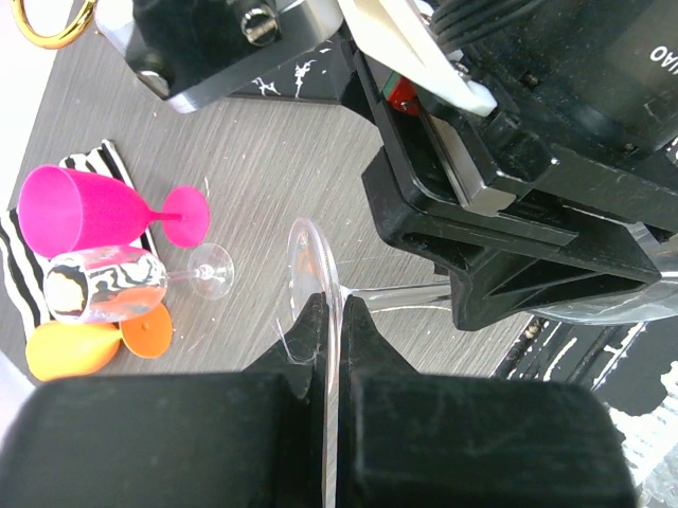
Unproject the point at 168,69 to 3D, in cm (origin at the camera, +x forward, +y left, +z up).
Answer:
(6.9, 2.9, 3.1)

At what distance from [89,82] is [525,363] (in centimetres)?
63.6

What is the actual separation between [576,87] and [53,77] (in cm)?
71.2

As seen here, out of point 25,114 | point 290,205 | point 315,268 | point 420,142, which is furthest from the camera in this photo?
point 25,114

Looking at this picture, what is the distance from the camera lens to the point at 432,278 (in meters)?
0.396

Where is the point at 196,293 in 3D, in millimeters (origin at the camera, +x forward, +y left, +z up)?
(505, 174, -46)

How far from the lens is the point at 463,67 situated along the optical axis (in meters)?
0.085

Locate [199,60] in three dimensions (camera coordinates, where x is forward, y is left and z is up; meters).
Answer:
(0.069, 0.024, 0.033)

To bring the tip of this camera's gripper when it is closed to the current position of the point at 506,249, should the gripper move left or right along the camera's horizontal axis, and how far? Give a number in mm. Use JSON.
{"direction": "right", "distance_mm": 43}

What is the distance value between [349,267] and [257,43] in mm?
365

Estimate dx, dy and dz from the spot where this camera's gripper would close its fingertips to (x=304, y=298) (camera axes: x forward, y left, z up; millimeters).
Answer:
(18, 12, -1)

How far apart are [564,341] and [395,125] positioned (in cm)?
33.8

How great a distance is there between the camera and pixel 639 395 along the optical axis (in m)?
0.335

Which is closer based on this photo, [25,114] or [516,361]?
[516,361]

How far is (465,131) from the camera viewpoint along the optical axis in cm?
7.9

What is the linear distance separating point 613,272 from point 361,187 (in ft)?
1.034

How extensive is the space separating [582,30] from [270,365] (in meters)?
0.092

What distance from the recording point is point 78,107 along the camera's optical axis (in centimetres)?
56.9

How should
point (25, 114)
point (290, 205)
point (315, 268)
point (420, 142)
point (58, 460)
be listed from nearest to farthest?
point (58, 460) → point (420, 142) → point (315, 268) → point (290, 205) → point (25, 114)

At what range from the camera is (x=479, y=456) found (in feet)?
0.100

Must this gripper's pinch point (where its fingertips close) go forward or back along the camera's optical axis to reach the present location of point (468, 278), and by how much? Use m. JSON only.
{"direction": "back", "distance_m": 0.029}

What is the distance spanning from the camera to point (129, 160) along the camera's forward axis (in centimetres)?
53.7

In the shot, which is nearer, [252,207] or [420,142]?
[420,142]

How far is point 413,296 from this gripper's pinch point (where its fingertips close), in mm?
39

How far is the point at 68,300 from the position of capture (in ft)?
1.089

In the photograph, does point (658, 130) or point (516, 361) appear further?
point (516, 361)

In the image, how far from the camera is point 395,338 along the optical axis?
1.357 ft
